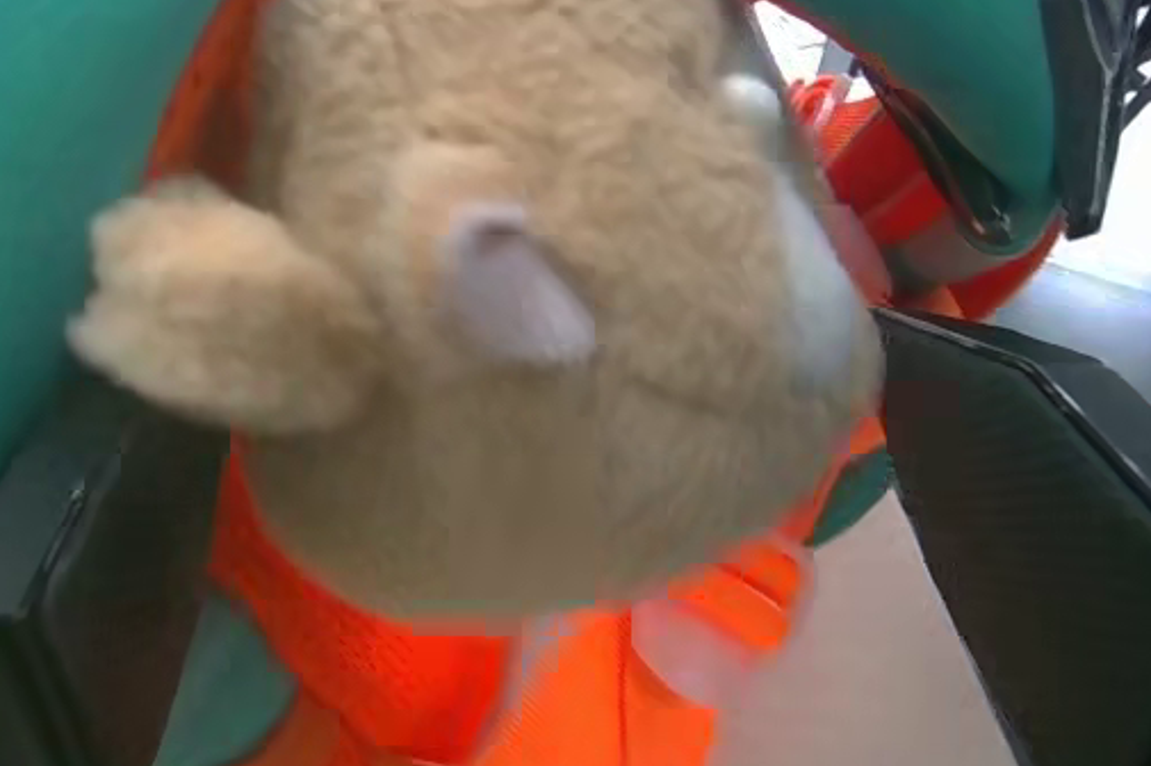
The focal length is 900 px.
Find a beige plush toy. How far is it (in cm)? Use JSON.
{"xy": [541, 249], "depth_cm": 7.1}
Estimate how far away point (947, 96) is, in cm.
10.0
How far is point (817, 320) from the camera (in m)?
0.08
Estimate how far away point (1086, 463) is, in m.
0.07
